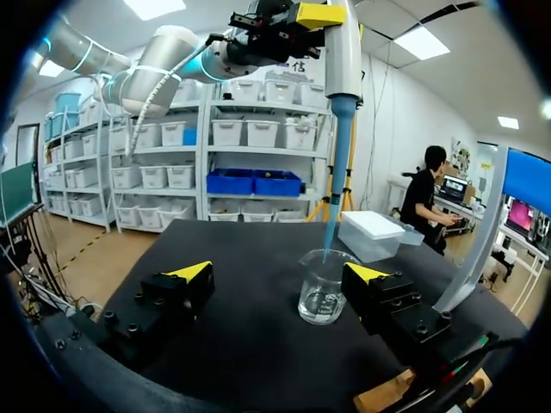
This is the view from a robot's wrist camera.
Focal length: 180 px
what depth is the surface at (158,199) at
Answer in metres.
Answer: 1.77m
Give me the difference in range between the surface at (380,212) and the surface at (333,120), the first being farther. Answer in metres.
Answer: 1.00m
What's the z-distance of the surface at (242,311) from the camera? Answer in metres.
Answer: 0.20m
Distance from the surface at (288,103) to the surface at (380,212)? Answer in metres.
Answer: 2.06m
